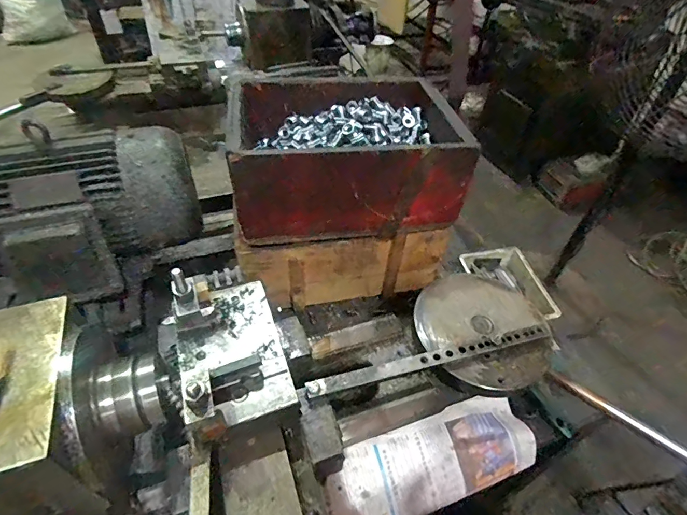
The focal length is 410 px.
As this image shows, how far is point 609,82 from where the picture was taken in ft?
6.13

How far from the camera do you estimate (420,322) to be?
0.57 m

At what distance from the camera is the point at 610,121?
211.0 cm

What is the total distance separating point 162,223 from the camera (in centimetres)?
62.0

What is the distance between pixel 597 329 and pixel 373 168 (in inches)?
59.44

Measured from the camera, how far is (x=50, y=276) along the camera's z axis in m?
0.56

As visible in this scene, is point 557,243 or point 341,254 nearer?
point 341,254

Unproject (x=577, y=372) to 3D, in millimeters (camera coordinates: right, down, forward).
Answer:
(868, 428, 1507)

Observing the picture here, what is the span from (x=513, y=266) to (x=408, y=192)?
0.35 metres

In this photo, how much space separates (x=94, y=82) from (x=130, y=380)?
1.02 m

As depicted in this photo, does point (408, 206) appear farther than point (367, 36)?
No

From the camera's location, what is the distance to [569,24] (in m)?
1.81

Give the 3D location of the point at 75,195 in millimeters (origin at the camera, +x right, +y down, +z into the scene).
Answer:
(-368, -85, 559)

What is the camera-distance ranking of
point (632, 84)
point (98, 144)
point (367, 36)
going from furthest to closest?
point (632, 84), point (367, 36), point (98, 144)

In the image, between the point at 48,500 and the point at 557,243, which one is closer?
the point at 48,500

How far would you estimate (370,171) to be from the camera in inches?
22.40

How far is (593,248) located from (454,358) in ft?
5.71

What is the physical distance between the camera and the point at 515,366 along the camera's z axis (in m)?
0.53

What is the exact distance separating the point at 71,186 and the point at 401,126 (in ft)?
1.65

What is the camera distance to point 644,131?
2329 millimetres

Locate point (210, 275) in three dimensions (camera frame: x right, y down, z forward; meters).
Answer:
(-0.186, 0.026, 0.566)

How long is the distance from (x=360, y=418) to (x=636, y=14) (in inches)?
71.94

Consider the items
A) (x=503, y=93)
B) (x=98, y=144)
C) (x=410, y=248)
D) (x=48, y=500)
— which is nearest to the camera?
(x=48, y=500)
